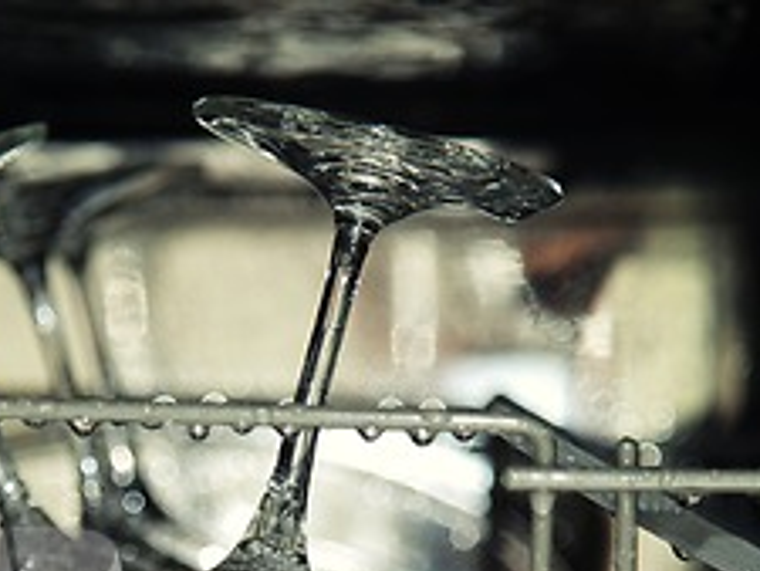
sensor-to-point [609, 103] distance (inches) ... 35
sensor-to-point [727, 184] distance (inches) ... 36
sensor-to-wine glass stem at [312, 393] distance (inches) ... 27
sensor-to-point [271, 5] distance (inches) ... 31
sensor-to-point [309, 76] distance (inches) ... 34
